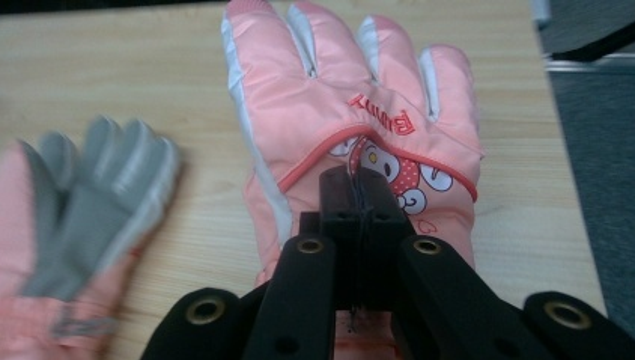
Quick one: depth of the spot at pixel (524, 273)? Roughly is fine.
around 18 centimetres
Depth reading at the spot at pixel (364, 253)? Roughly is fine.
around 8 centimetres
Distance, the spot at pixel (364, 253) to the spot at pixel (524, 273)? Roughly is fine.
around 15 centimetres
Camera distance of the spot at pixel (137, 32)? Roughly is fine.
around 39 centimetres
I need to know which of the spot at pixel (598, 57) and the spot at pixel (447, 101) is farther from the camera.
the spot at pixel (598, 57)
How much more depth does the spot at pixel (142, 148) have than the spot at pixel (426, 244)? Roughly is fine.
around 17 centimetres
